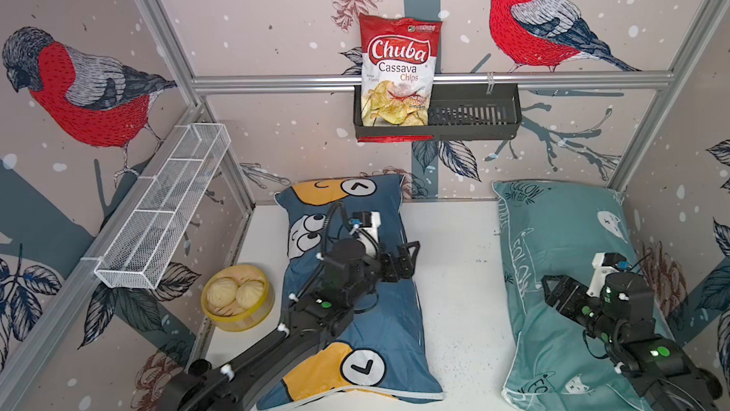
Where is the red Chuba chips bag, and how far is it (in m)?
(398, 54), 0.845 m
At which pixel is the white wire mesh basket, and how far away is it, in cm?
(193, 153), 91.9 cm
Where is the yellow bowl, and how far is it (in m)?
(238, 297), 0.948 m
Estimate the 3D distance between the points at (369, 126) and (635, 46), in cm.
66.0
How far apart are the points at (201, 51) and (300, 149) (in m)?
0.339
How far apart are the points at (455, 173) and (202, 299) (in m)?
0.799
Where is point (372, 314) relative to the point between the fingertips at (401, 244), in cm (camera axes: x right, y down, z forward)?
-5.4, 13.3, -8.6
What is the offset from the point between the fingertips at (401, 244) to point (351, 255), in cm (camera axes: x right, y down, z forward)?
-7.6, 1.2, -19.7
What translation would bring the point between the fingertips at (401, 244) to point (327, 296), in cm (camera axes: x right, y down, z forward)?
-12.2, 8.4, -16.7
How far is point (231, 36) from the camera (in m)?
0.889
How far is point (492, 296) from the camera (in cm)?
100.1
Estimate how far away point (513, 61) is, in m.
0.948
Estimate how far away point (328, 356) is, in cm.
80.4
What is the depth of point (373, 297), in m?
0.725
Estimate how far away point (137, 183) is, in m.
0.767
